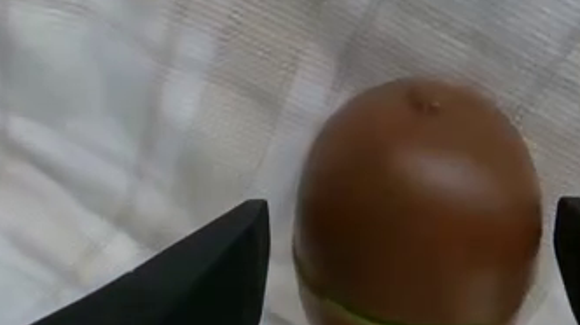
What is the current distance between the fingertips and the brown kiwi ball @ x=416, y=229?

The gap is 0.013 m.

